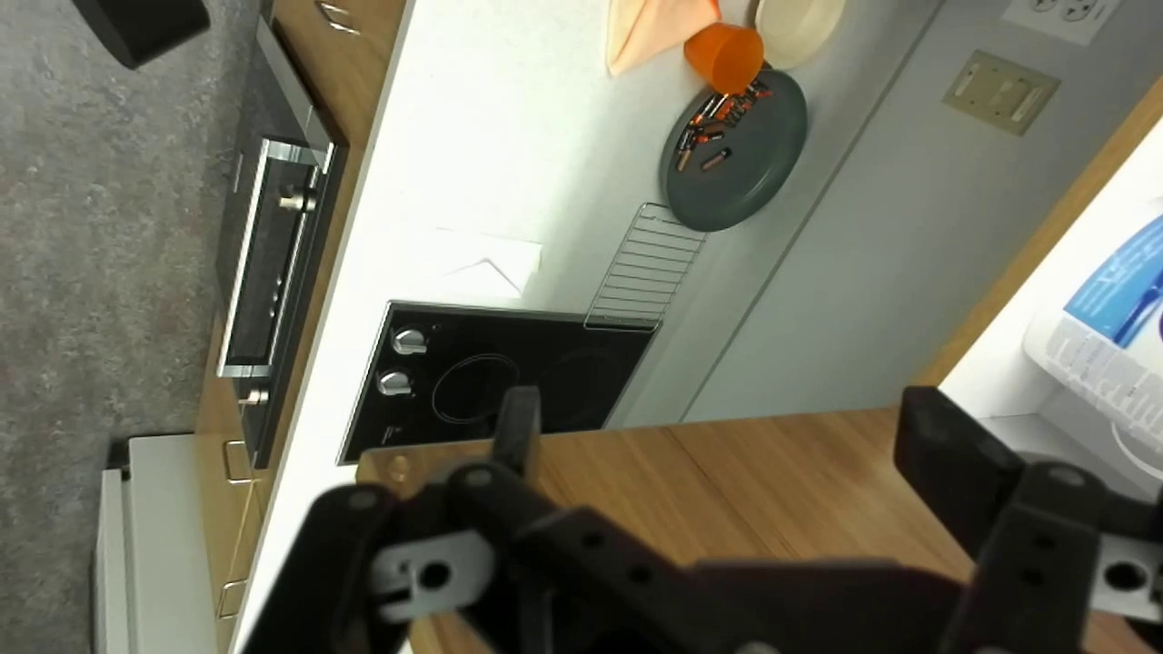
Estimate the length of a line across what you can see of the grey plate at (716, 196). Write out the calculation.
Physical size ≈ 25.2 cm
Edges: (672, 209), (797, 84)
Apparent size = sqrt((797 - 672)^2 + (209 - 84)^2) = 177 px
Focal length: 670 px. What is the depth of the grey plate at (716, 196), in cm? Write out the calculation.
Depth = focal length * physical size / apparent size = 670 * 25.2 / 177 = 95.4 cm
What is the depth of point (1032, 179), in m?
0.80
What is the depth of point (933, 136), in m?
0.90
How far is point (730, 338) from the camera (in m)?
1.16
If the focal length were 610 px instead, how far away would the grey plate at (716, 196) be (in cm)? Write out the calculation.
Depth = focal length * physical size / apparent size = 610 * 25.2 / 177 = 86.8 cm
